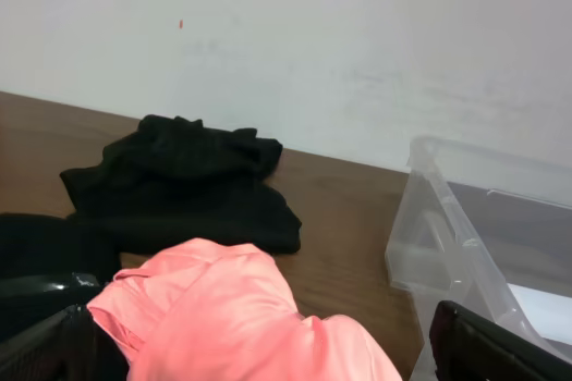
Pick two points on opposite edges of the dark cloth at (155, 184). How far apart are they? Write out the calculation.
True size ≈ 21.2 cm
Edge pixels: (65, 185), (263, 183)
Apparent size = sqrt((263 - 65)^2 + (185 - 183)^2) = 198 px
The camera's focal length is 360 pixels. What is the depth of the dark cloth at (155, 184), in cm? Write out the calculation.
Distance from the camera = focal length * true size / apparent size = 360 * 21.2 / 198 = 38.5 cm
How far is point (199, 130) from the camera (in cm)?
48.3
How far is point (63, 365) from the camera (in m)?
0.082
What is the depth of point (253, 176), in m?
0.416
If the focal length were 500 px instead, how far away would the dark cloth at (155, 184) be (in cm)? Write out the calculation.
Distance from the camera = focal length * true size / apparent size = 500 * 21.2 / 198 = 53.5 cm
